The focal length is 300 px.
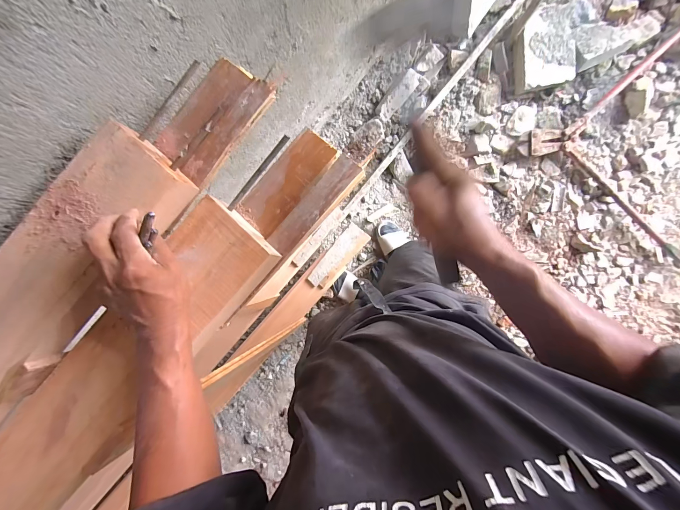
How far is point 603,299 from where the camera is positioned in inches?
49.36

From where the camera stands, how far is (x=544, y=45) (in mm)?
1112

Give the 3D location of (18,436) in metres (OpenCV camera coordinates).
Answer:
(-0.389, 0.219, 0.359)

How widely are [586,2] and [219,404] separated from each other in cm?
218.7

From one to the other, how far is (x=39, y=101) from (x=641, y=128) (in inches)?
70.31

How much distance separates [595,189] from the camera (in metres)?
1.194

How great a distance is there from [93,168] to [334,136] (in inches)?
38.27

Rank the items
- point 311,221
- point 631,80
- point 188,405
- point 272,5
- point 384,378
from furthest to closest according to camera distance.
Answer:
point 631,80 > point 272,5 > point 311,221 > point 188,405 > point 384,378

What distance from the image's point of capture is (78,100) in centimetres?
32.2

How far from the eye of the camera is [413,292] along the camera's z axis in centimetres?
53.0

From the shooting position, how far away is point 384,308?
1.624 ft

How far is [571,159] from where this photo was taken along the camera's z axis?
117.9 centimetres

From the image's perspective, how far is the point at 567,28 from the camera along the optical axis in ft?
3.623

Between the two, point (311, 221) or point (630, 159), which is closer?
point (311, 221)

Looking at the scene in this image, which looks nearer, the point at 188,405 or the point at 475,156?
the point at 188,405

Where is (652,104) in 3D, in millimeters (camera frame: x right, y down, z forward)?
(1245, -600, 1186)

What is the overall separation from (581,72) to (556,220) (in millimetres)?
587

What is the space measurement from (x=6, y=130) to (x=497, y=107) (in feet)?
4.651

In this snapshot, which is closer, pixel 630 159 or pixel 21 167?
pixel 21 167

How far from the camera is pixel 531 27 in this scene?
110.0 centimetres

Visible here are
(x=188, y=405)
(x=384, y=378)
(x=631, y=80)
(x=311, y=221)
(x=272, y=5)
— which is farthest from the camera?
(x=631, y=80)

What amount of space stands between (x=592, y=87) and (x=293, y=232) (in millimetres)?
1459

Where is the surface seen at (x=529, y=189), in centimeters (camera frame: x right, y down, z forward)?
(77.0, -26.8, 121.2)
